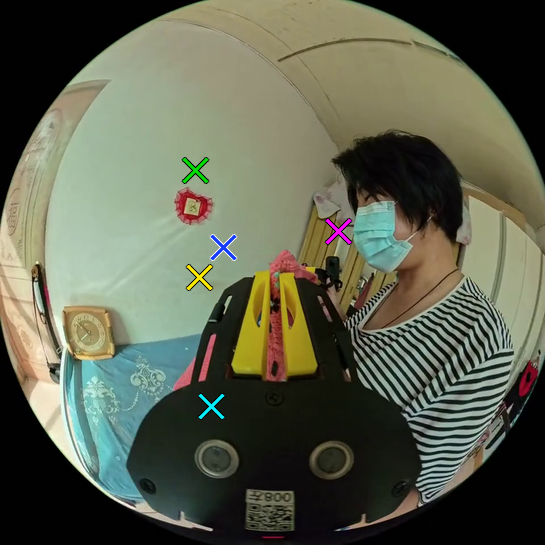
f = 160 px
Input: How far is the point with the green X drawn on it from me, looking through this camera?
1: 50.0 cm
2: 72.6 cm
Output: 2
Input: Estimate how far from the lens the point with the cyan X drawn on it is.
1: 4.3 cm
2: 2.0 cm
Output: 1
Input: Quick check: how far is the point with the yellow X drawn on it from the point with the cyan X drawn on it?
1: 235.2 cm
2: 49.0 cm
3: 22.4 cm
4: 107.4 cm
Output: 4
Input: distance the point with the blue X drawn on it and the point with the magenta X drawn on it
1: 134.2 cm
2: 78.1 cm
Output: 1
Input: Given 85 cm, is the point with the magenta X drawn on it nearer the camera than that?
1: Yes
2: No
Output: 2
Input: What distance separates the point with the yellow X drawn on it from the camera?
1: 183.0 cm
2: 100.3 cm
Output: 2
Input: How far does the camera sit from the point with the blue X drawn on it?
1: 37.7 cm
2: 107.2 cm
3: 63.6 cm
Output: 2
